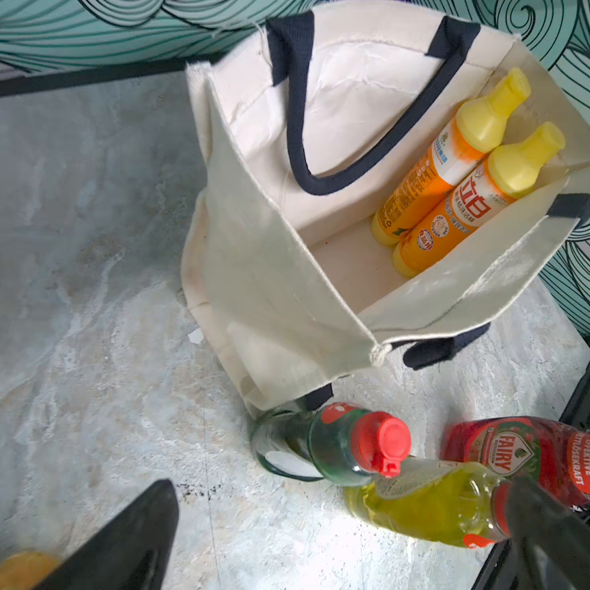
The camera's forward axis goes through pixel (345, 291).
Where does the orange yellow-capped plastic bottle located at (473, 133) lie, in inches, relative to the point between the gripper's closed fingertips? Use camera axes x right, y down, z forward. (5.2, -8.2, 9.4)
